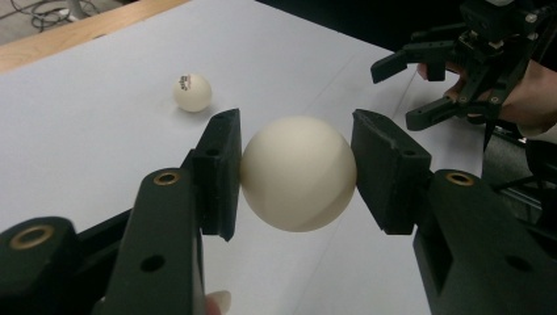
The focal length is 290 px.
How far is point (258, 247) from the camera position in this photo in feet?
0.721

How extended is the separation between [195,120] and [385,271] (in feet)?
0.755

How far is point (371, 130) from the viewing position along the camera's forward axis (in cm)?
9.8

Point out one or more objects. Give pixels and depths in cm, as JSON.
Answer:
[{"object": "plain white ball", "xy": [298, 175], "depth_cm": 9.7}]

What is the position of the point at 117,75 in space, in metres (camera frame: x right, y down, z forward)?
(-0.192, -0.098, 0.338)

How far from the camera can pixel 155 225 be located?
0.200 feet

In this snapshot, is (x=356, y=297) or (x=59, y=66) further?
(x=59, y=66)

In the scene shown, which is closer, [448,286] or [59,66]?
[448,286]

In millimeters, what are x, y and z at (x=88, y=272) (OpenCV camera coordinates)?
(-43, 26, 63)

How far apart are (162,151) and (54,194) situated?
0.089m

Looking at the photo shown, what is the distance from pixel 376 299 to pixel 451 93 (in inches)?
8.00

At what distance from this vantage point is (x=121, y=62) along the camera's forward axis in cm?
35.7

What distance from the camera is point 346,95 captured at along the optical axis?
37.3 centimetres

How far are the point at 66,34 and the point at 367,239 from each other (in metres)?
0.502

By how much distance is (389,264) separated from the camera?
225 mm

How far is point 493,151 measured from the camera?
139.3cm

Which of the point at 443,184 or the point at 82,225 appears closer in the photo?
the point at 443,184

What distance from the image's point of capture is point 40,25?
1.658m
